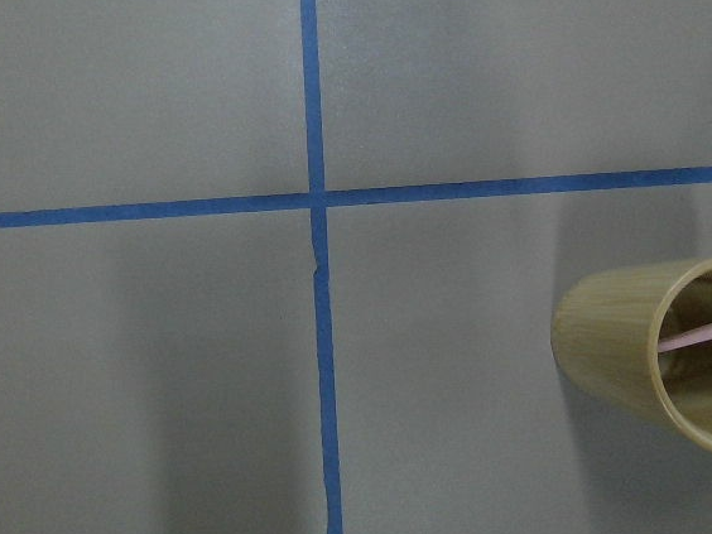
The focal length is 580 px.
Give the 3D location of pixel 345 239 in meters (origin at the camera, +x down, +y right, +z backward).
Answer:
(-0.018, -0.007, -0.371)

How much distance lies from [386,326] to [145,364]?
0.510 ft

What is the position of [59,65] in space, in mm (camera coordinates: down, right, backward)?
(-132, -194, -377)

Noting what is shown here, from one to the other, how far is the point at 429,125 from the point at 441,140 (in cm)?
1.2

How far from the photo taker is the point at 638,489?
0.364 meters

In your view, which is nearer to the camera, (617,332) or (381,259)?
(617,332)

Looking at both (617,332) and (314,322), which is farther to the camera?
(314,322)

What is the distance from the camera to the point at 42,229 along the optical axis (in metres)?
0.375

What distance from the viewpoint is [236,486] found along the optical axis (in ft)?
1.211

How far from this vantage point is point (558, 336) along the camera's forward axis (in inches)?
13.93

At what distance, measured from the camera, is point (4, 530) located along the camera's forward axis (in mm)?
372

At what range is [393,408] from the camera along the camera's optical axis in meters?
0.368

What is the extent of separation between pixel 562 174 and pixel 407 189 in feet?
0.322

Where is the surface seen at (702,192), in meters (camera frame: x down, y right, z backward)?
(-0.047, 0.217, -0.366)

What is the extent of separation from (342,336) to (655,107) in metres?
0.245

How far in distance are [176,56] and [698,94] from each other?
0.334 m

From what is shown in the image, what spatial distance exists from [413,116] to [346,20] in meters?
0.076

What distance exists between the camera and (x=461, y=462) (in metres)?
0.366

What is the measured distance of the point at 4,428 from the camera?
0.373 metres

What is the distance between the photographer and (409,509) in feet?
1.203
